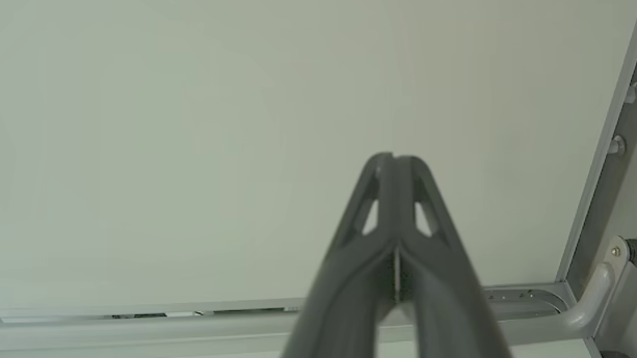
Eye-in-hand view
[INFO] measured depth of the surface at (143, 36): 657 mm
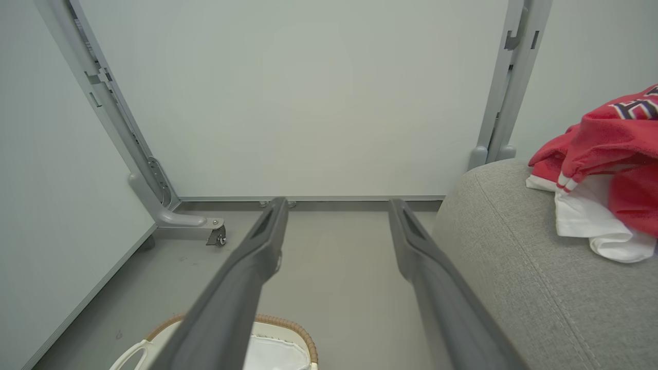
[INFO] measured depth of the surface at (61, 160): 507 mm
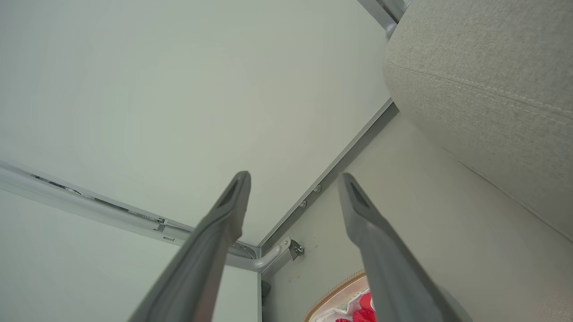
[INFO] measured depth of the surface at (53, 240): 551 mm
